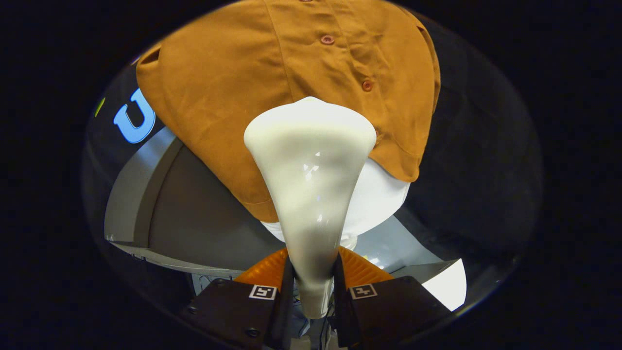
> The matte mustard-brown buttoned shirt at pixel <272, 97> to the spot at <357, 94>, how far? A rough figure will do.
I get 96 mm.
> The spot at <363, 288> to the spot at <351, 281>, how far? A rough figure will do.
I get 17 mm.
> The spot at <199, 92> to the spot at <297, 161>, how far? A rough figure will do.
I get 139 mm.
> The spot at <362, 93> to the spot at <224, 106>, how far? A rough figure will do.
I get 156 mm.
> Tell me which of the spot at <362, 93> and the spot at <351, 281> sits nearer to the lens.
Going with the spot at <351, 281>.
